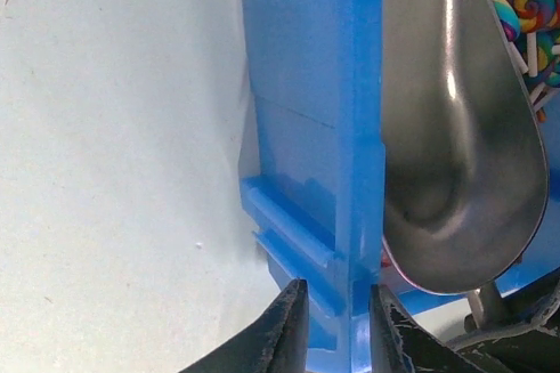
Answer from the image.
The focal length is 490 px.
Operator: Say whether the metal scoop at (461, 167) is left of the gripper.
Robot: No
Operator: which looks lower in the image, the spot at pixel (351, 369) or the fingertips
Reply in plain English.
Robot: The spot at pixel (351, 369) is lower in the image.
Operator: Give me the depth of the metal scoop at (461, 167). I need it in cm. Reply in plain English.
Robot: Estimated at 23.2 centimeters.
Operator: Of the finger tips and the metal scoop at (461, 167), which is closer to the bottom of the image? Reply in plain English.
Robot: The finger tips are nearer the bottom of the image than the metal scoop at (461, 167).
